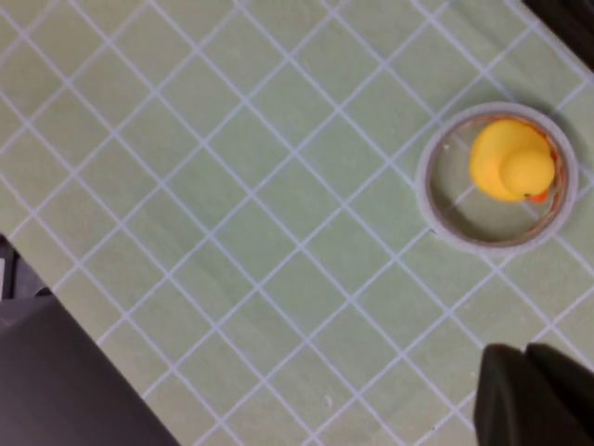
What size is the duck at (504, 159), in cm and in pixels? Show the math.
True size ≈ 4.6 cm
Edges: (470, 158), (553, 161)
Size in pixels = √((553 - 470)² + (161 - 158)²) = 83 px
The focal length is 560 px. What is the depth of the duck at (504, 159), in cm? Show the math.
Depth = focal length × true size / size in pixels = 560 × 4.6 / 83 = 31.0 cm
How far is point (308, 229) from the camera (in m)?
0.367
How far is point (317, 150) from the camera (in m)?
0.365
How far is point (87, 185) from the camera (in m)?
0.382
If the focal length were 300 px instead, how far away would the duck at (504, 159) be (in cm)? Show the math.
Depth = focal length × true size / size in pixels = 300 × 4.6 / 83 = 16.6 cm
